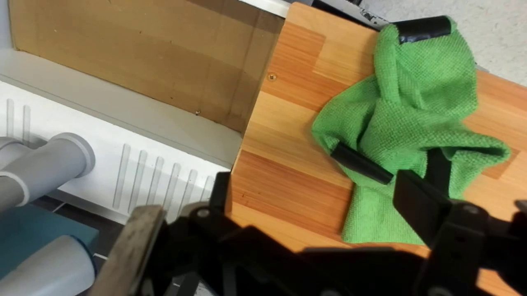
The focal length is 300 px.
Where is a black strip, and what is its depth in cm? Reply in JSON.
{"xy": [421, 29], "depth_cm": 23.5}
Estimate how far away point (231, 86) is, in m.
0.38
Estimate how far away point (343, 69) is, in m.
0.25
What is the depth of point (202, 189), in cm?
31.9
